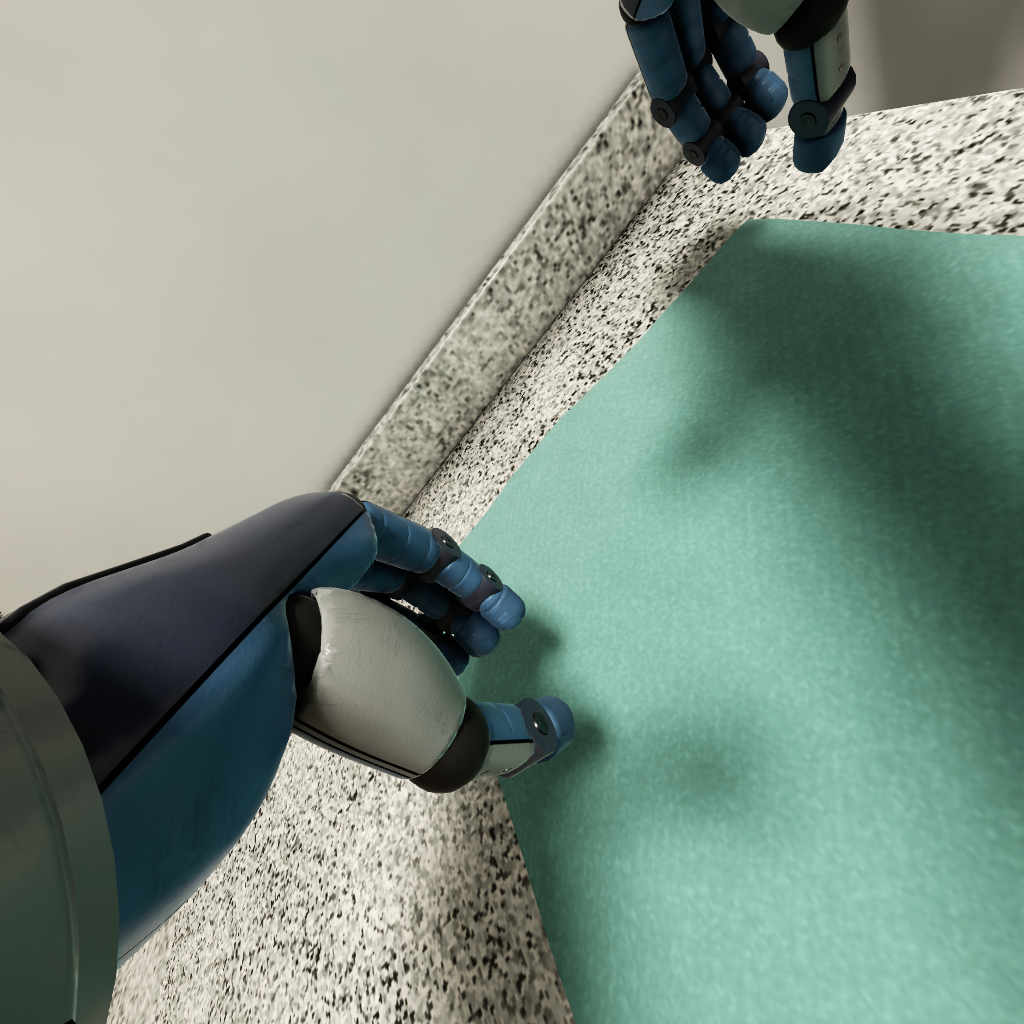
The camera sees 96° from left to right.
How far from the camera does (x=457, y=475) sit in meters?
0.347

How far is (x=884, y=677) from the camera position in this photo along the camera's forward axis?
0.454ft

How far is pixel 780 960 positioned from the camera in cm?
12.8

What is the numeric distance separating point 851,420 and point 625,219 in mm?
239

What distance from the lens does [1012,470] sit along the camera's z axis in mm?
139

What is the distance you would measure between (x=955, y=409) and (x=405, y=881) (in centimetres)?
30.3

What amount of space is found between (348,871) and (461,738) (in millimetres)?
237

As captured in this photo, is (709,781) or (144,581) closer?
(144,581)

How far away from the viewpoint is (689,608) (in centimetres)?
18.7

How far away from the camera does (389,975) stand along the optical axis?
207mm

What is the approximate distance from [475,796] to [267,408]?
264 mm

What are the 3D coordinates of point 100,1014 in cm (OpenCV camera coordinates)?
(-3.7, 4.5, 4.1)

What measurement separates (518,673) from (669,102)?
259mm

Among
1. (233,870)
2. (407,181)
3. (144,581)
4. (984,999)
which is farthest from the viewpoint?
(233,870)

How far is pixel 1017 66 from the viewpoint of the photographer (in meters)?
0.432

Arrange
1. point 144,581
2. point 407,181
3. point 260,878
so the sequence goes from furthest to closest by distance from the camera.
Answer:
point 260,878 > point 407,181 > point 144,581

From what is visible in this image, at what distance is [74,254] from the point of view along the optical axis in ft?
0.752

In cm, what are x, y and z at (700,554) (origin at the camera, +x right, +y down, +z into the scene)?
(8.0, 1.8, 19.3)

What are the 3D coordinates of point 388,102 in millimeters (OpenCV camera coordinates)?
(-68, -226, 252)

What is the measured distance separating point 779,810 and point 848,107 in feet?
1.720

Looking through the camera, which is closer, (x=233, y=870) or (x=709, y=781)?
(x=709, y=781)

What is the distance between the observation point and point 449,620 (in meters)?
0.164

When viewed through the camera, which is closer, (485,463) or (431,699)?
(431,699)
